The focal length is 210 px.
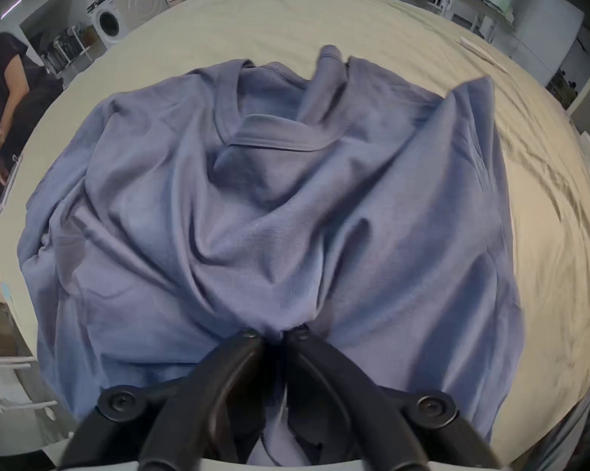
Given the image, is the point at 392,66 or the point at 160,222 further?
the point at 392,66

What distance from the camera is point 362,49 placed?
188 millimetres

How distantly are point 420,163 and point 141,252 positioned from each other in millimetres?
176

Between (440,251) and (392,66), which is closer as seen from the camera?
(440,251)

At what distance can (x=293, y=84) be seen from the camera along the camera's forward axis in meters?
0.136

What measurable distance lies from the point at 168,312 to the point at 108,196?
3.50 inches

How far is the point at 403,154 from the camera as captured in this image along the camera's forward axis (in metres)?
0.114

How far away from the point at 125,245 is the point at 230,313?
0.077 m

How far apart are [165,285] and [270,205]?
73 millimetres

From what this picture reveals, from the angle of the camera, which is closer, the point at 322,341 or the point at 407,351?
the point at 322,341

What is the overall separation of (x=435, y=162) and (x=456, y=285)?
0.082 metres

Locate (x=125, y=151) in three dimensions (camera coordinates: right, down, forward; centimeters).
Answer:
(-11.9, -5.9, 11.0)

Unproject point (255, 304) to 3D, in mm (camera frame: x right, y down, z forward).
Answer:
(-18, 32, 93)

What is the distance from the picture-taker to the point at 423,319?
0.105 m

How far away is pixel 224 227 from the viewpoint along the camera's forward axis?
10.4 centimetres

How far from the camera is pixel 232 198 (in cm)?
11.1

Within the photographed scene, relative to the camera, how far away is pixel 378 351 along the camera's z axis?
9.9cm

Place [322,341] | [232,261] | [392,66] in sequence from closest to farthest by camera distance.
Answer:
[322,341] → [232,261] → [392,66]

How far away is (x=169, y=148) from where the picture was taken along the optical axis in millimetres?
115

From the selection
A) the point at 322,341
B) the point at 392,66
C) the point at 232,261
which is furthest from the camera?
the point at 392,66

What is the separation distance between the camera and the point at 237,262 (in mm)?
99

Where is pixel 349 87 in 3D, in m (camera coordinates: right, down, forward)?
(0.042, -0.109, 0.129)

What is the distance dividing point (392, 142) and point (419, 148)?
0.064ft
